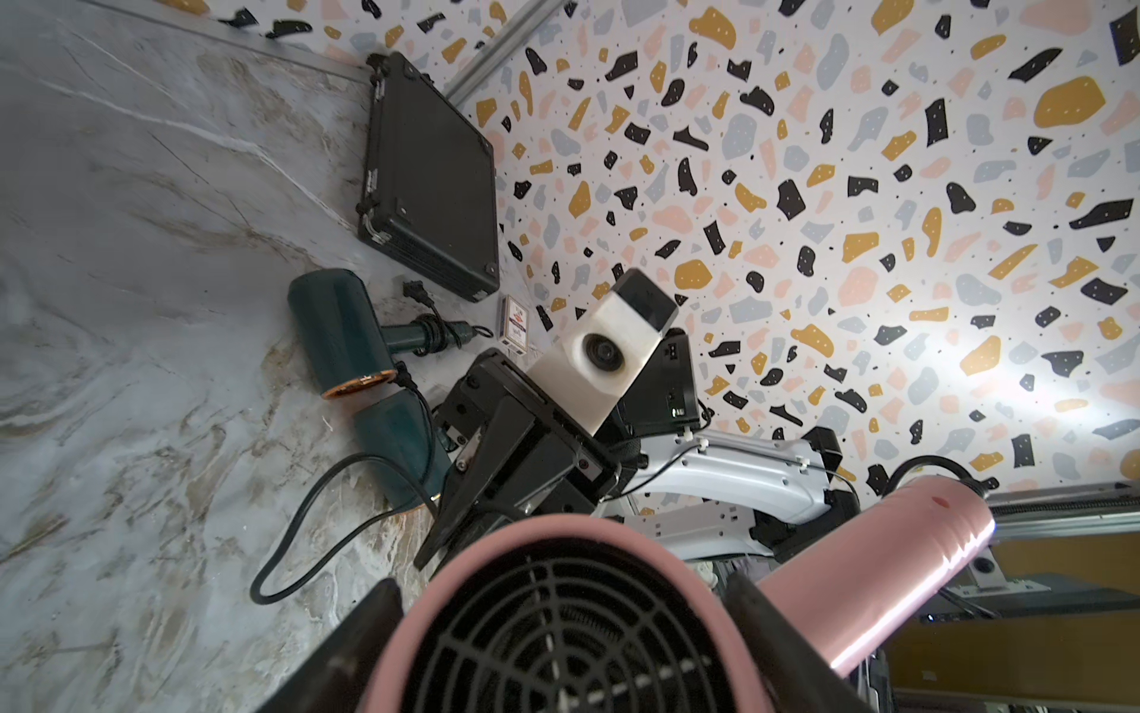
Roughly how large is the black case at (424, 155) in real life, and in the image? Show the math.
Physical span ~ 29.2 cm
Opposite edges: (422, 74), (429, 279)
Span in the image = sqrt((429 - 422)**2 + (279 - 74)**2) = 205 px
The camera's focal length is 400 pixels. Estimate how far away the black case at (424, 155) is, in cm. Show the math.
Distance = focal length * physical span / span in the image = 400 * 29.2 / 205 = 57.0 cm
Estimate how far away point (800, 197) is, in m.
0.642
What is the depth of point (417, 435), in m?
0.419
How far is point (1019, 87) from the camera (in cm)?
51.8
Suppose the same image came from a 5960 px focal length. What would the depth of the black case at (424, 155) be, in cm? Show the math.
Distance = focal length * physical span / span in the image = 5960 * 29.2 / 205 = 848.9 cm
